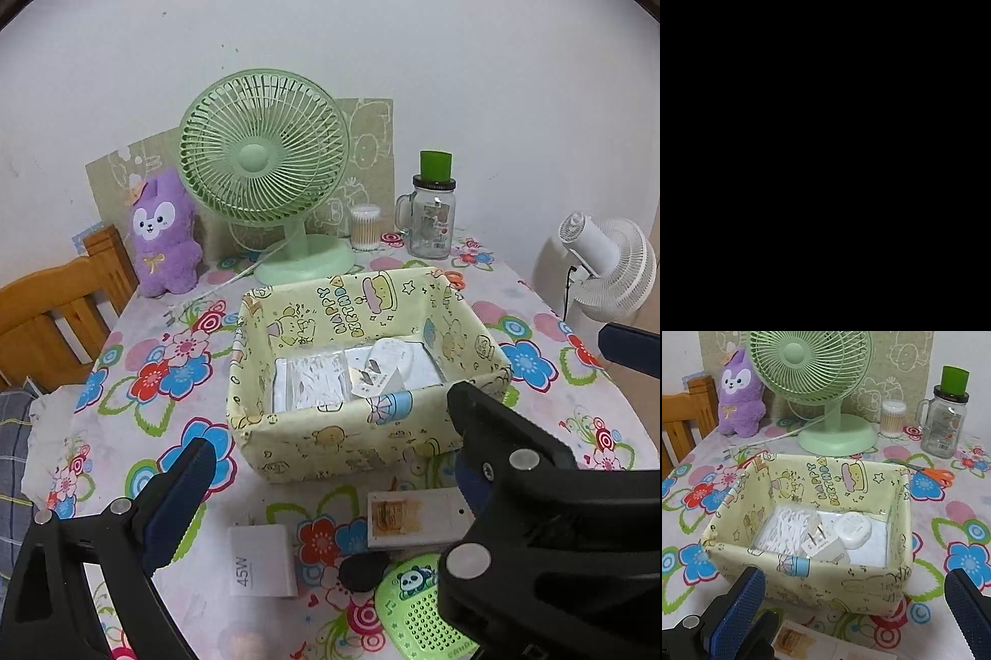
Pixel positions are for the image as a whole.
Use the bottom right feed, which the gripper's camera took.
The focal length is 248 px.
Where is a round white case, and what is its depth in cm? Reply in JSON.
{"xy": [854, 530], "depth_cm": 31.2}
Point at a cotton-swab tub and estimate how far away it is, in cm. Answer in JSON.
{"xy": [892, 419], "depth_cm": 52.0}
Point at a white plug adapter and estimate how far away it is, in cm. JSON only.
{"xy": [822, 550], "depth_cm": 25.8}
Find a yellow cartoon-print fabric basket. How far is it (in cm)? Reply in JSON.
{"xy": [816, 582], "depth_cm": 20.5}
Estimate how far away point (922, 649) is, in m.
0.227
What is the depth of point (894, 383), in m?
0.537
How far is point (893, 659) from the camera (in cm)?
20.5
